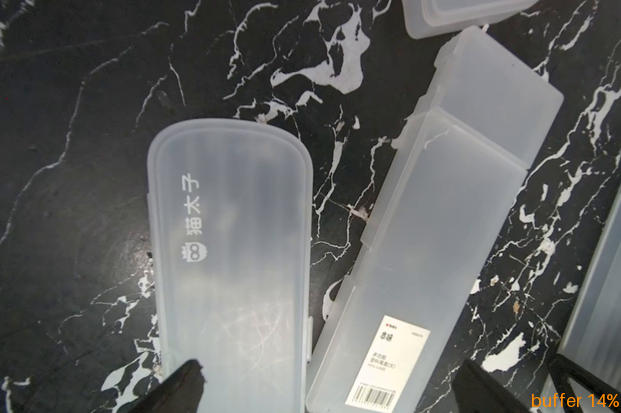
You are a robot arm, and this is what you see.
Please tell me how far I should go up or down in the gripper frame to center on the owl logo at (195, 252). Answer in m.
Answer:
up by 0.019
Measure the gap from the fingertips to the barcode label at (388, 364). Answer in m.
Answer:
0.072
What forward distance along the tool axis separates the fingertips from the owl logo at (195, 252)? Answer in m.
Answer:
0.046
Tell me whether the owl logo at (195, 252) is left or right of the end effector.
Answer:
left
